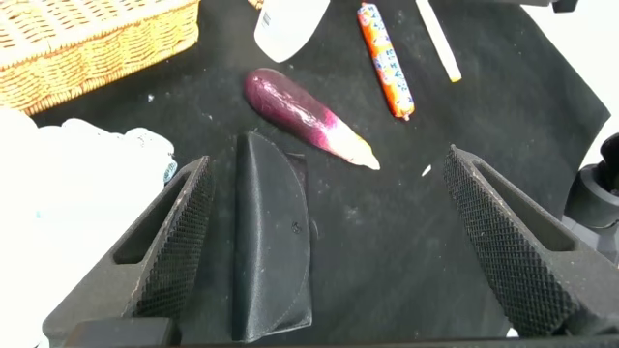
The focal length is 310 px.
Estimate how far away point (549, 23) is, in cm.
61.4
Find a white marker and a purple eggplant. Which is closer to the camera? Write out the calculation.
White marker: pixel (437, 35), depth: about 47.5 cm
Purple eggplant: pixel (282, 101), depth: about 30.8 cm
Comparison: 30.8 < 47.5
Closer: purple eggplant
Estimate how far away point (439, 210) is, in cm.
37.4
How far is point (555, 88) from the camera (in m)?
0.559
